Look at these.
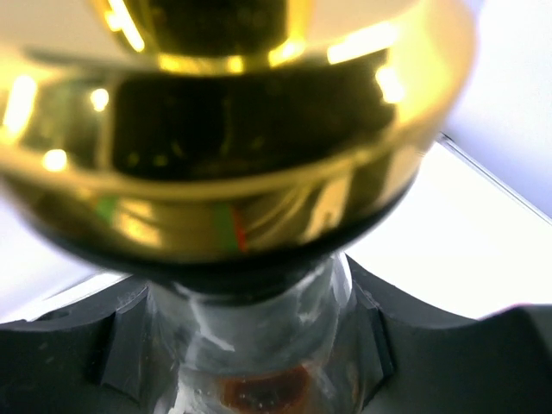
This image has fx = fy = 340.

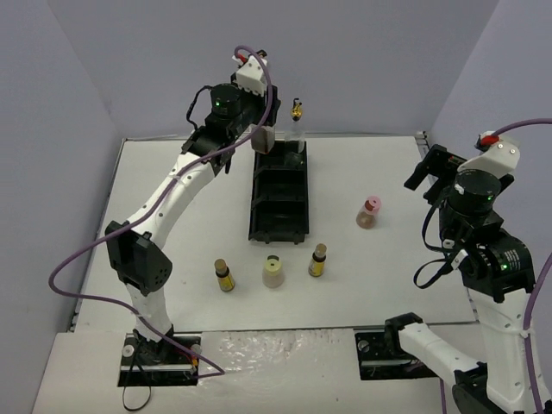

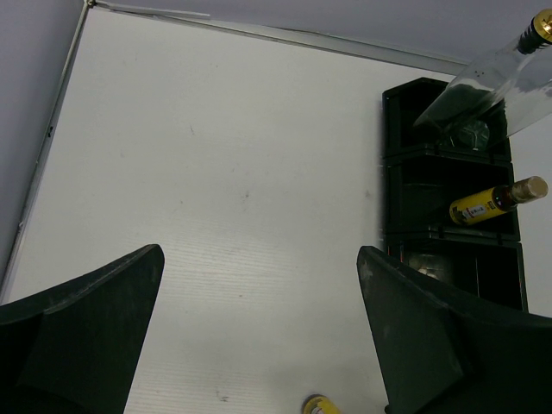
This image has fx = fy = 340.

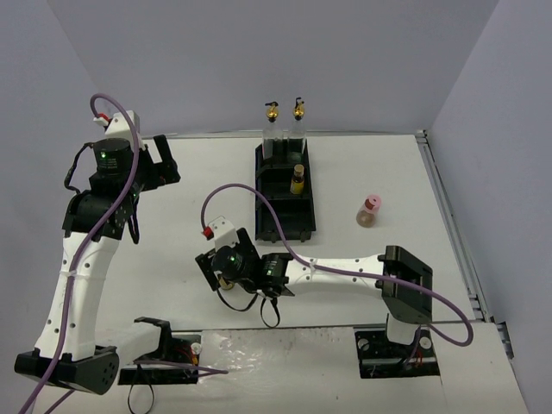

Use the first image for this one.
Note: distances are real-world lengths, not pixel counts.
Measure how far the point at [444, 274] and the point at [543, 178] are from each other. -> 11.7in
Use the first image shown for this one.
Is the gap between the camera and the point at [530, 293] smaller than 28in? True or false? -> True
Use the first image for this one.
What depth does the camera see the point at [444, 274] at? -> 21.3in
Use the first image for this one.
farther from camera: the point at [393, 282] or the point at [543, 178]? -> The point at [543, 178]
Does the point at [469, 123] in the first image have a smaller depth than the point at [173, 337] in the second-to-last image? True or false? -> False
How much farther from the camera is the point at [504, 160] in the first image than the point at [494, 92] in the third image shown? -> 11.3in
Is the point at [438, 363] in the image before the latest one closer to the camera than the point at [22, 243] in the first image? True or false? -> True
